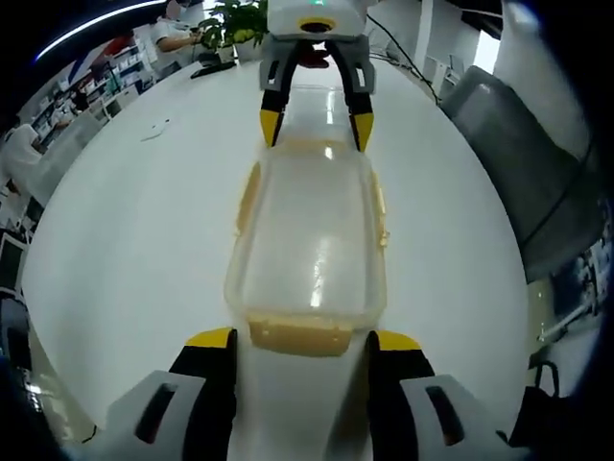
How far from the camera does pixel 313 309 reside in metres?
0.132

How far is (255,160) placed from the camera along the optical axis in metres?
0.206

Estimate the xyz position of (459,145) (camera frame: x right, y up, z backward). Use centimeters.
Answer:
(26.8, 15.9, -24.4)

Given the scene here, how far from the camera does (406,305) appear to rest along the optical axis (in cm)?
13.1

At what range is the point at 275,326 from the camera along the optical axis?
0.113m

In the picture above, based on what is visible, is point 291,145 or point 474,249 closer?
point 474,249

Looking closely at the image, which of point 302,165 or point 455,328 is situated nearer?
point 455,328

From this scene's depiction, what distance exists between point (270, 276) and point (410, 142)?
0.249m

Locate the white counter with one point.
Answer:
(125, 240)

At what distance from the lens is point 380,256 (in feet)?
0.493

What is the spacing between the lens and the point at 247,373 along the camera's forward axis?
0.111m

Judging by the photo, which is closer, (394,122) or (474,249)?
(474,249)

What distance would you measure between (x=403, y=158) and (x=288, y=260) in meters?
0.183

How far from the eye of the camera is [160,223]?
17.0cm

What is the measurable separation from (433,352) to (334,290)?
9.5 centimetres

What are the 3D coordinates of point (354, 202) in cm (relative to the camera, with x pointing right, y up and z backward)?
(4.6, 3.2, -17.6)

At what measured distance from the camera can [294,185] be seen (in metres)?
0.186

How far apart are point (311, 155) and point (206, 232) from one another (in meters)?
0.133
